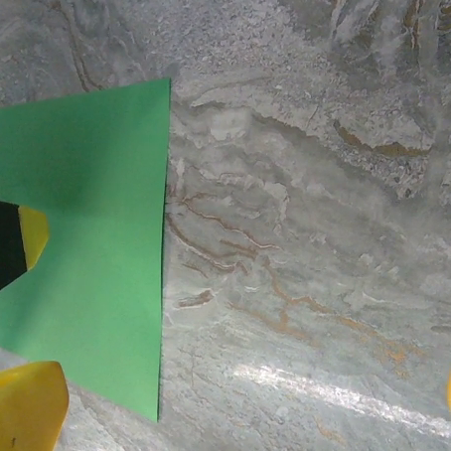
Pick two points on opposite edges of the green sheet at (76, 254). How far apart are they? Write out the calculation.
Real size ≈ 19.6 cm
Edges: (72, 381), (83, 95)
Size in the image = √((83 − 72)² + (381 − 95)²) = 286 px
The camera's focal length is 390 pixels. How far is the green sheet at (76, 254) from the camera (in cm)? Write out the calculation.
Depth = focal length × real size / size in the image = 390 × 19.6 / 286 = 26.7 cm
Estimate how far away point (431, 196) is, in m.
0.144
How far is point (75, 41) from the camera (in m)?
0.255
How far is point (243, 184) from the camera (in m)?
0.189
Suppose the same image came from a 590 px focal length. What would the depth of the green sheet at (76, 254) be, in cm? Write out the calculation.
Depth = focal length × real size / size in the image = 590 × 19.6 / 286 = 40.4 cm
